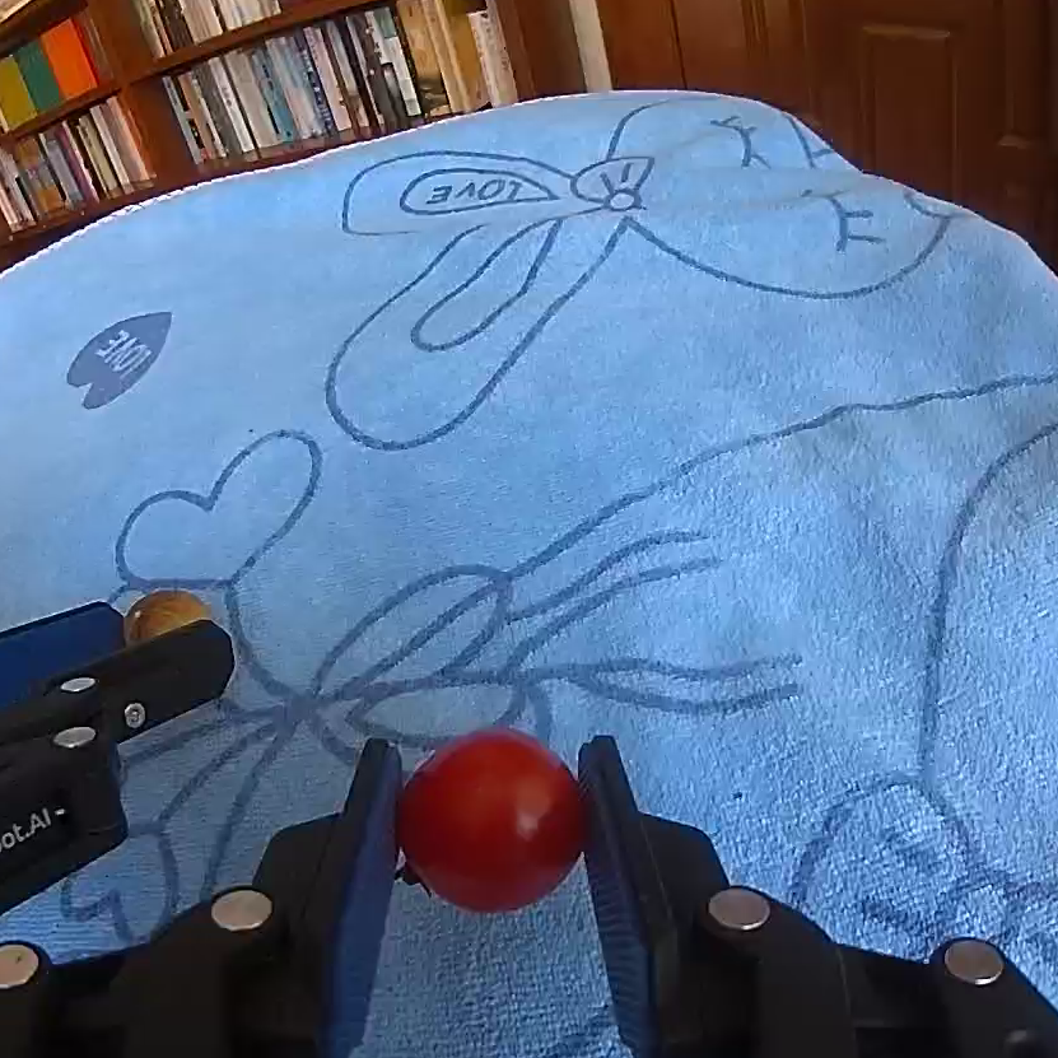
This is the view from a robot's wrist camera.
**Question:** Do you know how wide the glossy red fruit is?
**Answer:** 2.7 cm

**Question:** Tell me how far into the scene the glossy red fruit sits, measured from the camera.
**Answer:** 10.8 cm

